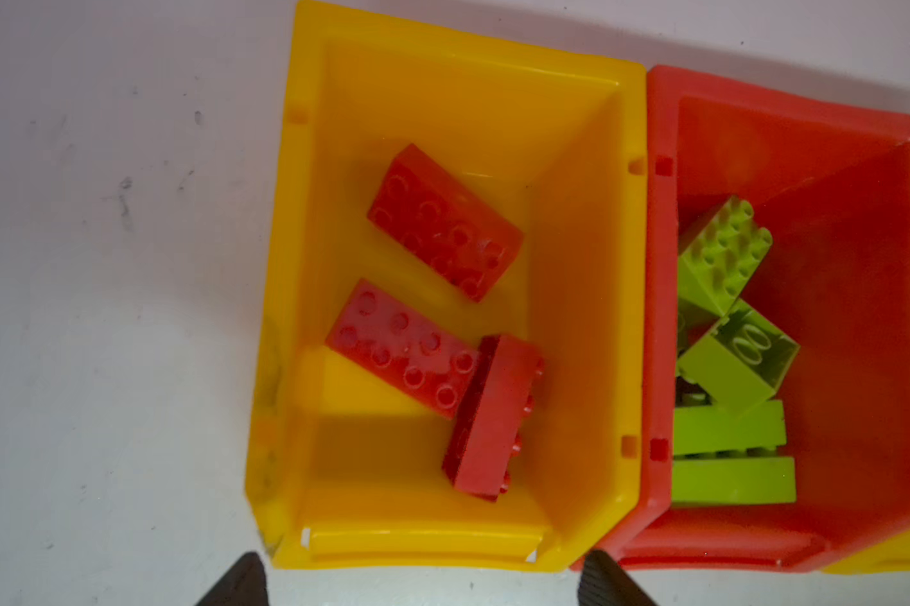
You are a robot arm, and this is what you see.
Question: With a close-up lens at one fixed working distance, which of the yellow bin at (525, 117) or the red lego at (427, 210) would take less scanning to image completely?
Answer: The red lego.

Question: If told to leave out the narrower object, which of the red lego at (427, 210) or the yellow bin at (525, 117) would you keep?
Answer: The yellow bin.

